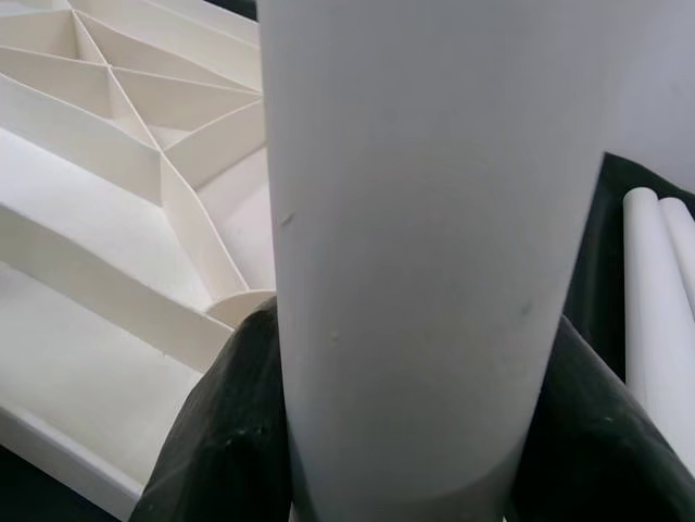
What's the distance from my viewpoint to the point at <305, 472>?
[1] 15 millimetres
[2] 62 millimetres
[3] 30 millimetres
[2] 62 millimetres

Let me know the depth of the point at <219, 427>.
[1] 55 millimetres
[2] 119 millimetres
[1] 55 millimetres

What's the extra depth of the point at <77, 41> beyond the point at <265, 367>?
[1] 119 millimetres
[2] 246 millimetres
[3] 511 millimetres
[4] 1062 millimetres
[2] 246 millimetres

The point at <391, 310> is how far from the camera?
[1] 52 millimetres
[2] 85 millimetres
[1] 52 millimetres

